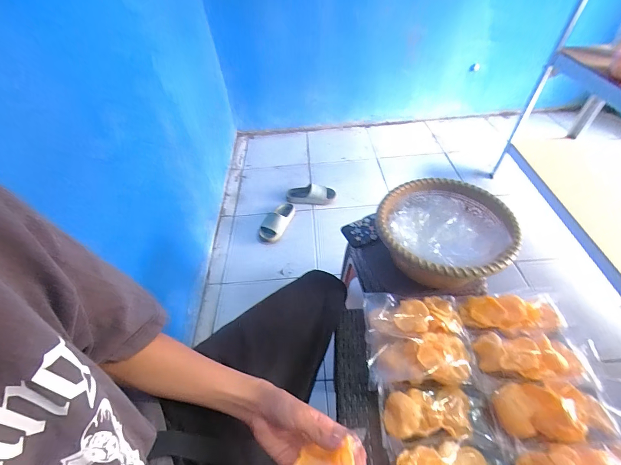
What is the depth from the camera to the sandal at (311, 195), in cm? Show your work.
Opposite edges: (286, 192), (336, 195)
Physical span parallel to the image plane ≈ 25.4 cm
Span in pixels = √((336 - 286)² + (195 - 192)²) = 50 px
Focal length ≈ 300 px
Distance from the camera = focal length × physical span / span in pixels = 300 × 25.4 / 50 = 152.4 cm
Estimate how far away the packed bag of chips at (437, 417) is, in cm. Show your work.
Opposite edges: (381, 418), (487, 424)
Physical span parallel to the image plane ≈ 17.4 cm
Span in pixels = √((487 - 381)² + (424 - 418)²) = 106 px
Distance from the camera = focal length × physical span / span in pixels = 300 × 17.4 / 106 = 49.2 cm
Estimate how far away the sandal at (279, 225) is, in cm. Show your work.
Opposite edges: (288, 202), (264, 242)
Physical span parallel to the image plane ≈ 21.9 cm
Span in pixels = √((288 - 264)² + (242 - 202)²) = 47 px
Distance from the camera = focal length × physical span / span in pixels = 300 × 21.9 / 47 = 139.8 cm
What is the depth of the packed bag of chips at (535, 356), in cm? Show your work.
Opposite edges: (474, 354), (580, 360)
Physical span parallel to the image plane ≈ 18.4 cm
Span in pixels = √((580 - 474)² + (360 - 354)²) = 106 px
Distance from the camera = focal length × physical span / span in pixels = 300 × 18.4 / 106 = 52.1 cm
